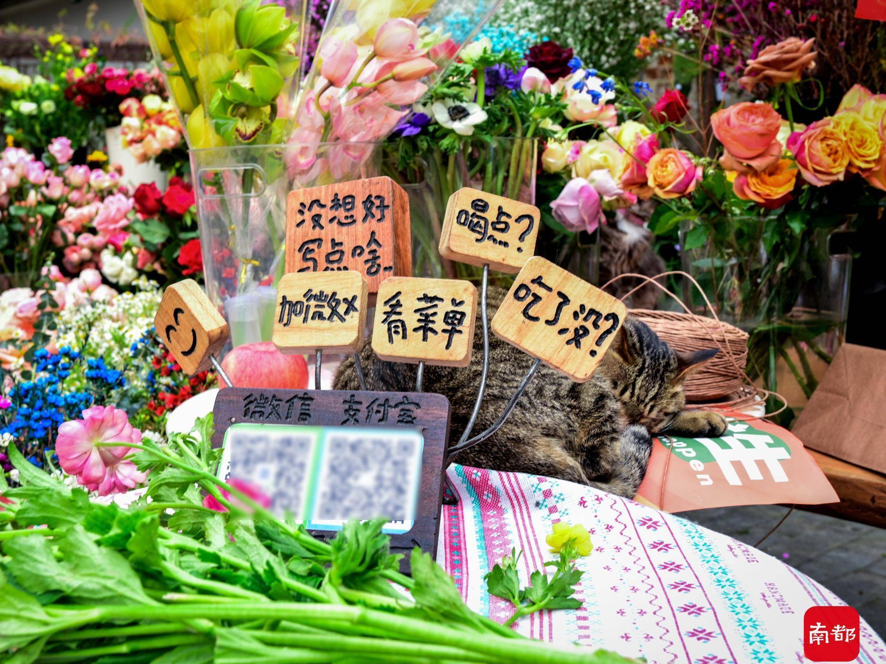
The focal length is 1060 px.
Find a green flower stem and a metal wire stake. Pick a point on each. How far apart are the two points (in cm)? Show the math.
Green flower stem: pixel (408, 629), depth ≈ 56.8 cm
Metal wire stake: pixel (484, 356), depth ≈ 81.3 cm
Gap in the image plane ≈ 15.7 cm
Depth gap = 81.3 - 56.8 = 24.5 cm
Distance = √(gap in the image plane² + depth gap²) = √(15.7² + 24.5²) = 29.1 cm
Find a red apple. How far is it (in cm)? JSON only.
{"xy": [265, 367], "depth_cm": 96.8}
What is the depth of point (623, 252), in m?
1.362
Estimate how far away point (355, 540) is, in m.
0.610
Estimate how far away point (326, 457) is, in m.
0.732
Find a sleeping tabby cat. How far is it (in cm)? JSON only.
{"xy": [561, 407], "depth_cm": 101.0}
